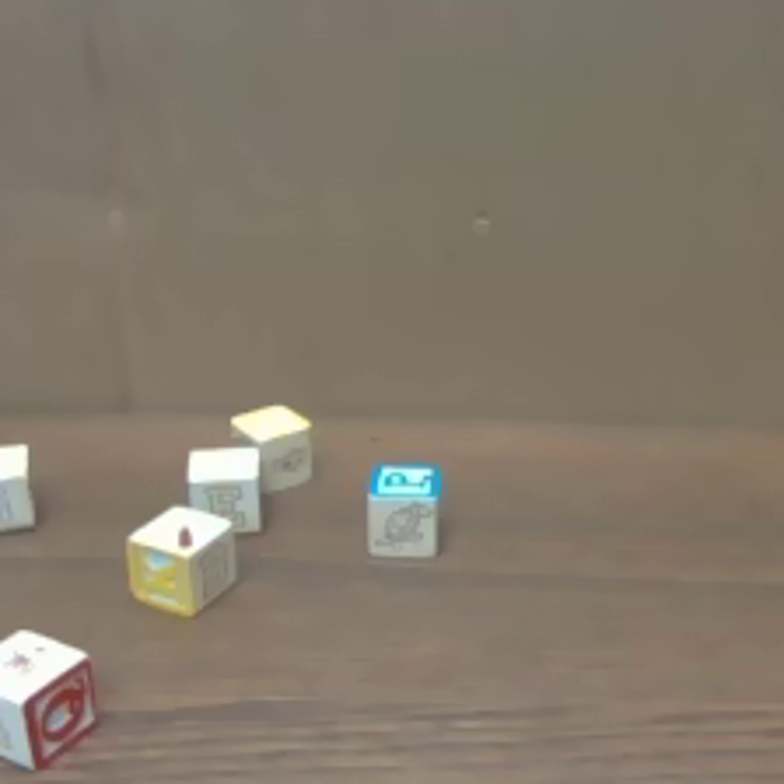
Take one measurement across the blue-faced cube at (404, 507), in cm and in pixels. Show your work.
Actual span ≈ 4.0 cm
Edge pixels: (404, 463), (404, 554)
Apparent span = 554 - 463 = 91 px
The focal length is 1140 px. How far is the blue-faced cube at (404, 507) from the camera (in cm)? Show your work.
Depth = focal length · actual span / apparent span = 1140 · 4.0 / 91 = 50.1 cm
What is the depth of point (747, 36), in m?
0.562
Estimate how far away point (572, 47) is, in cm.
56.4
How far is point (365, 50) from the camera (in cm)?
56.4
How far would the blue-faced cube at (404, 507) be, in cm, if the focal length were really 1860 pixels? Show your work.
Depth = focal length · actual span / apparent span = 1860 · 4.0 / 91 = 81.8 cm
